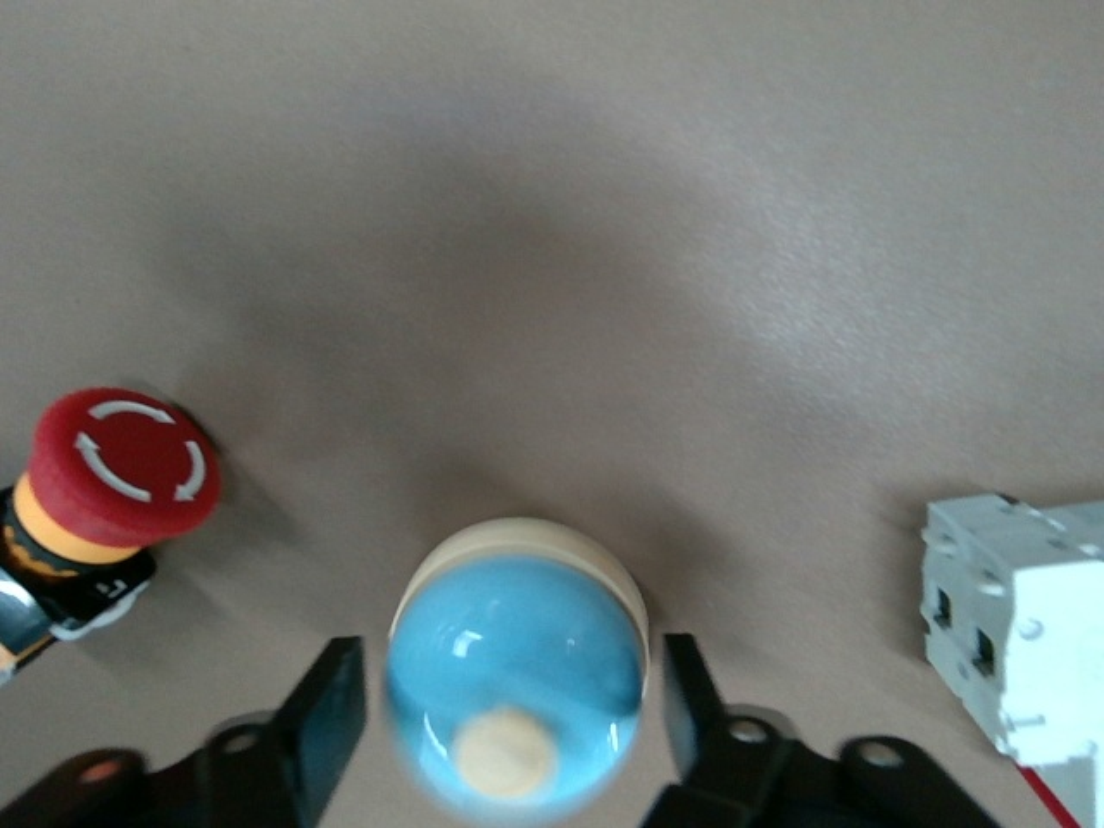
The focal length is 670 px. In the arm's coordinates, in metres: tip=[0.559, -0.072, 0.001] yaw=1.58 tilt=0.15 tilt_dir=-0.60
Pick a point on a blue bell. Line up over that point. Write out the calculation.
Blue bell: pixel (518, 682)
Spot straight below the gripper: (512, 659)
Gap right in the picture ≈ 0.005 m
Gap up in the picture ≈ 0.015 m (measured in the arm's xy plane; from this camera angle, the point appears below the landing spot)
Picture right, in the arm's axes = (cos(yaw), sin(yaw)) = (cos(1.58), sin(1.58)) = (-0.009, 1.000)
Picture up, in the arm's axes = (-sin(yaw), cos(yaw)) = (-1.000, -0.009)
Move = gap right × picture right + gap up × picture up = 0.005 × (-0.009, 1.000) + 0.015 × (-1.000, -0.009) = (-0.015, 0.005) m
Target = tip + move = (0.559, -0.072) + (-0.015, 0.005) = (0.544, -0.067) m
Distance to move = √((-0.015)² + 0.005²) = 0.016 m
Lined up to begin with (within 0.02 m)? 0.016 < 0.02, so yes
